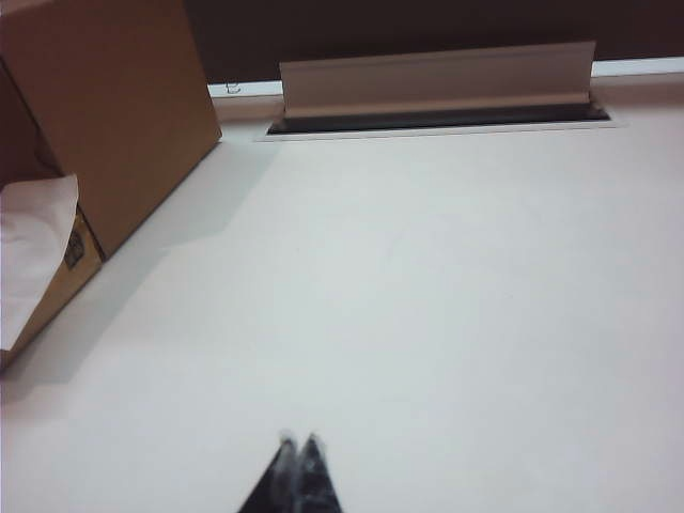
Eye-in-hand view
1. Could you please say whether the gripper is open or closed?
Closed or nearly closed
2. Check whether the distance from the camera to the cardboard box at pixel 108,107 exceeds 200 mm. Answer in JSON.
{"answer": true}
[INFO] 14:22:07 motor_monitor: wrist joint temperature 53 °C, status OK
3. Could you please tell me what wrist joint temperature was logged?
The logged wrist joint temperature was 53 °C.
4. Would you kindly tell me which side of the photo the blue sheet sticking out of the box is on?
The sheet sticking out of the box is on the left, but it is white rather than blue.
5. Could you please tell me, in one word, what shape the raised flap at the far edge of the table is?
Rectangular
